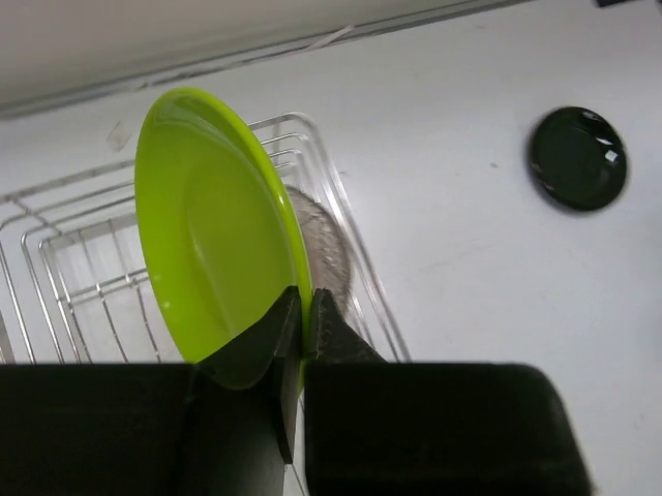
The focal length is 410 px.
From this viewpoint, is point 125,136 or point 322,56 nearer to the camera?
point 125,136

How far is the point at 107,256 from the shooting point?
43.7cm

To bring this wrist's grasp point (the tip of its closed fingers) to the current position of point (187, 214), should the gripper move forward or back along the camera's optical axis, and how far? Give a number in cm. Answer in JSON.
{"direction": "forward", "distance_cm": 7.3}

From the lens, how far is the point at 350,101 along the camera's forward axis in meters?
0.517

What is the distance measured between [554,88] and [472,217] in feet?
0.790

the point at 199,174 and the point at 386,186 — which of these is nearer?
the point at 199,174

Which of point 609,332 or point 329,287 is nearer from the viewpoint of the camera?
point 329,287

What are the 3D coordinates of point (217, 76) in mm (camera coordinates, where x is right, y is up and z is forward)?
(-128, 213, 492)

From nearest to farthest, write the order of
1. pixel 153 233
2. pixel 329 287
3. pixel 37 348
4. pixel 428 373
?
1. pixel 428 373
2. pixel 153 233
3. pixel 329 287
4. pixel 37 348

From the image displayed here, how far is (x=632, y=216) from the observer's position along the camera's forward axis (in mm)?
564

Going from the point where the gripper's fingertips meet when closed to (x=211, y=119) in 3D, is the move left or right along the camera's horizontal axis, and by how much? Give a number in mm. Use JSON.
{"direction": "left", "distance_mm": 41}

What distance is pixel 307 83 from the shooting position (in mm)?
510

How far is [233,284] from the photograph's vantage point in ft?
0.714

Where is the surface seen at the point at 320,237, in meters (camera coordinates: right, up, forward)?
(-0.003, 0.013, 0.347)

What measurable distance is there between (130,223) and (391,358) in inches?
13.11

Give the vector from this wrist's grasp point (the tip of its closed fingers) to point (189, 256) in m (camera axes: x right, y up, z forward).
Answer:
(-0.071, 0.014, 0.083)

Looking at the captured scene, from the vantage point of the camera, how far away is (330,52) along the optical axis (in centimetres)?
52.2

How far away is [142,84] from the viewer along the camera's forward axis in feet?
1.559

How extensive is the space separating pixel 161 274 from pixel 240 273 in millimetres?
57

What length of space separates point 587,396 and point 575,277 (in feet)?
0.497

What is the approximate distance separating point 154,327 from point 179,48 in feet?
1.033

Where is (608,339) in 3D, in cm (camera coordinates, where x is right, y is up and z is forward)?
(37.5, -11.5, 52.8)

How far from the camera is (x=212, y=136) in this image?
0.602 feet

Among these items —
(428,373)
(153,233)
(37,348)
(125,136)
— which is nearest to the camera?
(428,373)

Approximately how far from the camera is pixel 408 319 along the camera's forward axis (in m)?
0.487

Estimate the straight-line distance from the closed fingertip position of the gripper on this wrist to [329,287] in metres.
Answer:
0.200

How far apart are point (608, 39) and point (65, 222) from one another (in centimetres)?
78.2
